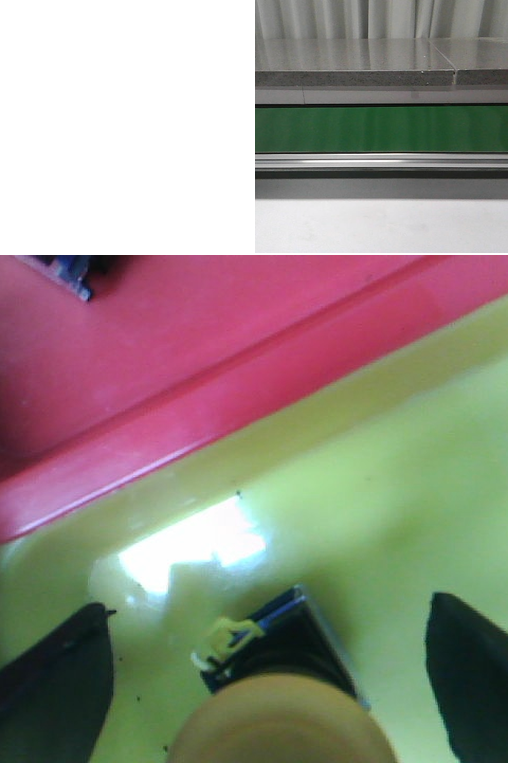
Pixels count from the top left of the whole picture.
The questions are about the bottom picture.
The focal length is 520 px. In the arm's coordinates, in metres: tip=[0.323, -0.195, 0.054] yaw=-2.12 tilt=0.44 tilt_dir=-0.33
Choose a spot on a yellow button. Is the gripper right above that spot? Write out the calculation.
Yellow button: at (279, 715)
Where the gripper would land: (274, 639)
Gap right in the image ≈ 0.004 m
Gap up in the image ≈ -0.003 m
Image right, in the arm's axes = (cos(yaw), sin(yaw)) = (cos(-2.12), sin(-2.12)) = (-0.522, -0.853)
Image up, in the arm's axes = (-sin(yaw), cos(yaw)) = (0.853, -0.522)
Move = gap right × image right + gap up × image up = 0.004 × (-0.522, -0.853) + (-0.003) × (0.853, -0.522) = (-0.005, -0.002) m
Goal = tip + move = (0.323, -0.195) + (-0.005, -0.002) = (0.318, -0.197) m
Length of the move = √((-0.005)² + (-0.002)²) = 0.005 m
Lined up (within 0.02 m)? 0.005 < 0.02, so yes
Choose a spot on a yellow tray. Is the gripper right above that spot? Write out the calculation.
Yellow tray: at (438, 498)
Where the gripper would land: (274, 639)
Gap right in the image ≈ 0.045 m
Gap up in the image ≈ 0.033 m
Image right, in the arm's axes = (cos(yaw), sin(yaw)) = (cos(-2.12), sin(-2.12)) = (-0.522, -0.853)
Image up, in the arm's axes = (-sin(yaw), cos(yaw)) = (0.853, -0.522)
Move = gap right × image right + gap up × image up = 0.045 × (-0.522, -0.853) + 0.033 × (0.853, -0.522) = (0.005, -0.056) m
Goal = tip + move = (0.323, -0.195) + (0.005, -0.056) = (0.328, -0.251) m
Length of the move = √(0.005² + (-0.056)²) = 0.056 m
Lined up (within 0.02 m)? 0.056 ≥ 0.02, so no
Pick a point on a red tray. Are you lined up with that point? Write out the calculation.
Red tray: at (143, 373)
Where the gripper would land: (274, 639)
Gap right in the image ≈ -0.040 m
Gap up in the image ≈ 0.073 m
Image right, in the arm's axes = (cos(yaw), sin(yaw)) = (cos(-2.12), sin(-2.12)) = (-0.522, -0.853)
Image up, in the arm's axes = (-sin(yaw), cos(yaw)) = (0.853, -0.522)
Move = gap right × image right + gap up × image up = -0.040 × (-0.522, -0.853) + 0.073 × (0.853, -0.522) = (0.083, -0.004) m
Goal = tip + move = (0.323, -0.195) + (0.083, -0.004) = (0.406, -0.199) m
Length of the move = √(0.083² + (-0.004)²) = 0.083 m
Lined up (within 0.02 m)? 0.083 ≥ 0.02, so no
